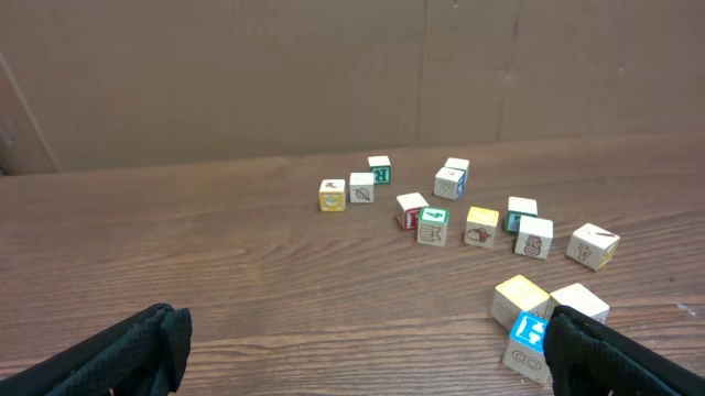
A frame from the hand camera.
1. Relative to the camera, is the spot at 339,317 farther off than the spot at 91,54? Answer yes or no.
no
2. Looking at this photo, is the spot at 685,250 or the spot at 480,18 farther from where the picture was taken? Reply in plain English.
That's the spot at 480,18.
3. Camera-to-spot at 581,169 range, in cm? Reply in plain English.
It's 52.9 cm away.
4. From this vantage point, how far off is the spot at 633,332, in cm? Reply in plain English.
Roughly 28.2 cm.
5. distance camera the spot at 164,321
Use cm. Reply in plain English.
Its depth is about 8.5 cm.
